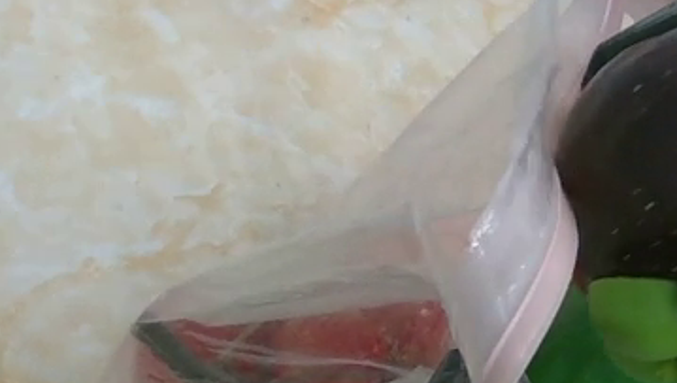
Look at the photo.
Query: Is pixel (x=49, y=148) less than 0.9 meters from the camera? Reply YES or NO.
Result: YES.
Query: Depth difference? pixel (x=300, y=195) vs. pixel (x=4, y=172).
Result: 0.069 meters.
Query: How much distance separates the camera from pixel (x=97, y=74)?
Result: 0.436 meters.
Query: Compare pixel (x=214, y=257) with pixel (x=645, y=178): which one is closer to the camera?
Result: Pixel (x=645, y=178).
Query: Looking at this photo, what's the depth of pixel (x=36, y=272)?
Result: 0.368 meters.
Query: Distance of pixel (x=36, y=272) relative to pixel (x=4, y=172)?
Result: 0.049 meters.
